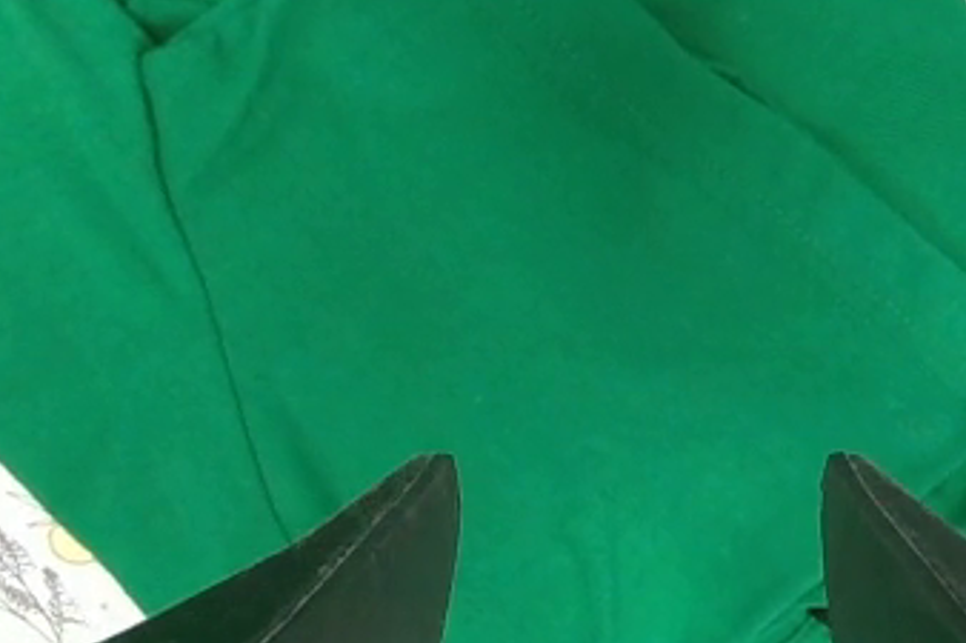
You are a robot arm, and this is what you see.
Prompt: Work out how far the green t-shirt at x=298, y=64 is from the camera's viewpoint. I need it in inches. No need to be exact. Spell it out.
Response: Nine inches

Prompt: Where is the green t-shirt left-right relative to the gripper fingers, and how far (inches)? No need to be exact. Spell it out.
Response: Three inches to the left

